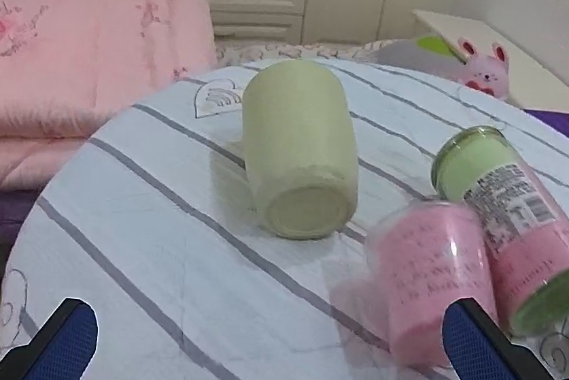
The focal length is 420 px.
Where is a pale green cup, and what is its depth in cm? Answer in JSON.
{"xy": [300, 156], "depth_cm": 23.2}
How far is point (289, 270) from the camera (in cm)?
23.9
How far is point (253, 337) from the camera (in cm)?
20.3
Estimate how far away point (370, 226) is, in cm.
27.2
